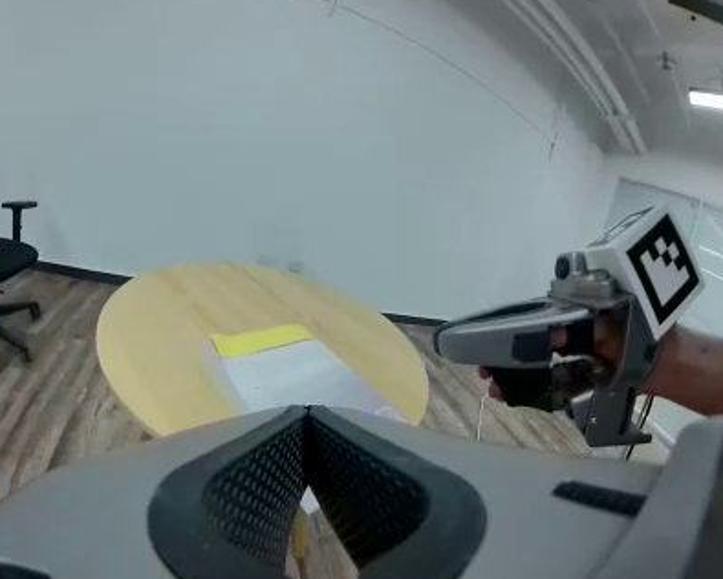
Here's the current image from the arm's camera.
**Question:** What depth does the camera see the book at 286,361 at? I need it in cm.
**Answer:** 37.8 cm.

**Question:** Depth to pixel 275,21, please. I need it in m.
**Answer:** 1.191 m.

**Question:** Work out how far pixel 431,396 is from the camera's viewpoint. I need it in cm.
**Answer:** 167.5 cm.

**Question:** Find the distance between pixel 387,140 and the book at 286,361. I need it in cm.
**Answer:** 185.1 cm.

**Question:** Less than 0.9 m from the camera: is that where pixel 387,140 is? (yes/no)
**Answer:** No.

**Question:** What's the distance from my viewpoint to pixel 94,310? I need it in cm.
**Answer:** 113.0 cm.

